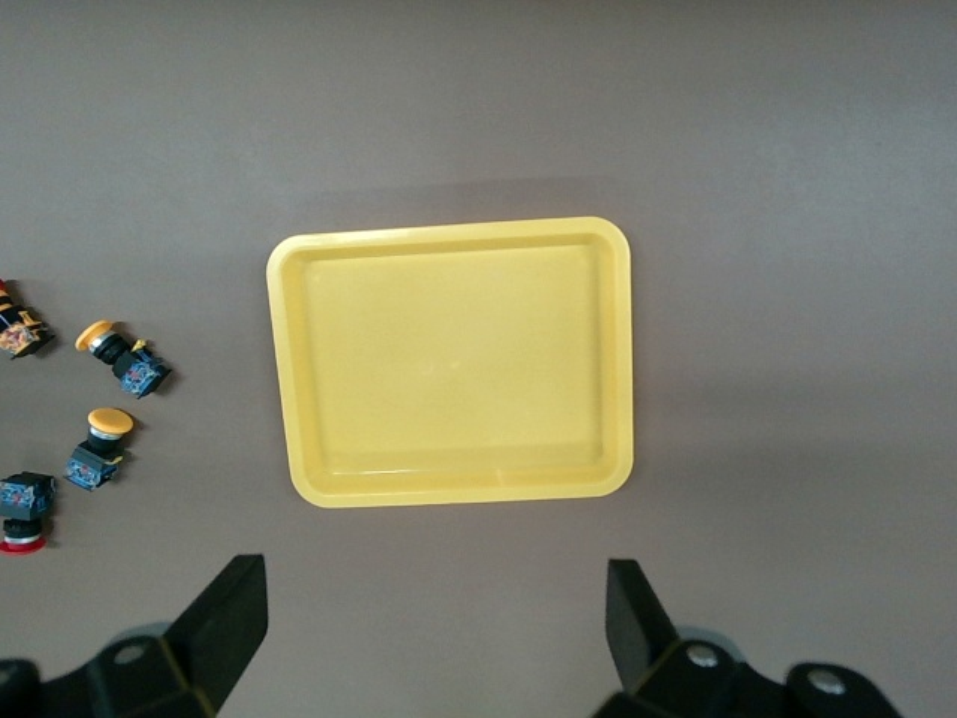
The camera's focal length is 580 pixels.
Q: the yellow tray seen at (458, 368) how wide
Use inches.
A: 13.3 inches
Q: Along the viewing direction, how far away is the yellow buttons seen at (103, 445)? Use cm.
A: 57.1 centimeters
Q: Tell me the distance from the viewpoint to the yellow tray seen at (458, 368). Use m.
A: 0.572 meters
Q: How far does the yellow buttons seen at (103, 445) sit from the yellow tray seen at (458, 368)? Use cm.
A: 36.1 centimeters
